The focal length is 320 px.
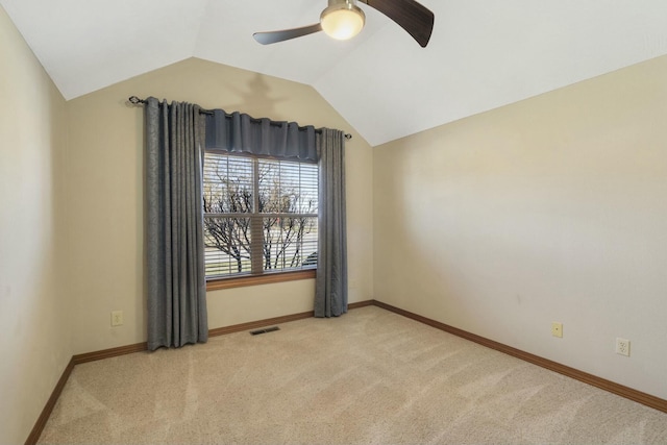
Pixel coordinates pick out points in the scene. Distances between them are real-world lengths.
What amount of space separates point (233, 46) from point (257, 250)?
1972 mm

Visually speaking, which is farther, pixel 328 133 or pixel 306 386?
pixel 328 133

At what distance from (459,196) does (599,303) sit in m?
1.37

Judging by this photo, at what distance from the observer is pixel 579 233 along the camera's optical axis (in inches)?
88.7

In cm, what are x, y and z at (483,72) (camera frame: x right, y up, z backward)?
(119, 120, -252)

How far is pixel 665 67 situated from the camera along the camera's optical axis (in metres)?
1.87

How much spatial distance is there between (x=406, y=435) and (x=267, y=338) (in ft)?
5.58

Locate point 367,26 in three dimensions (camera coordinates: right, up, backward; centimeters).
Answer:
(27, 157, -253)

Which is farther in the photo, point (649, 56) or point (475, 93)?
point (475, 93)

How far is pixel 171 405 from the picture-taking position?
77.4 inches

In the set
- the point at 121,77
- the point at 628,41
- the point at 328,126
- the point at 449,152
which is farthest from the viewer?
the point at 328,126

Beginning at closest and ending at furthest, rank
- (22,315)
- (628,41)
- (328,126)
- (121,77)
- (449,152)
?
(22,315)
(628,41)
(121,77)
(449,152)
(328,126)

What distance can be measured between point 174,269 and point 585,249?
3220mm

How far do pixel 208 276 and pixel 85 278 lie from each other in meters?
0.98

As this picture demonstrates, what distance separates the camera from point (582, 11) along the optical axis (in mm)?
1873

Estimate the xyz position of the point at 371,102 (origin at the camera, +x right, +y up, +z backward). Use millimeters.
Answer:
(416, 1311, -3457)

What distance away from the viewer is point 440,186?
328 centimetres

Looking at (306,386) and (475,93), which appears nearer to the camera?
(306,386)

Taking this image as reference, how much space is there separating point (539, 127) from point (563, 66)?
44 centimetres

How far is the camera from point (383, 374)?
92.4 inches

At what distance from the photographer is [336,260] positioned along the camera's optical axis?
12.1 feet

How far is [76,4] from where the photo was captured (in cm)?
156

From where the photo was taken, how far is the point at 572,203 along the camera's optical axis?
2.28 meters
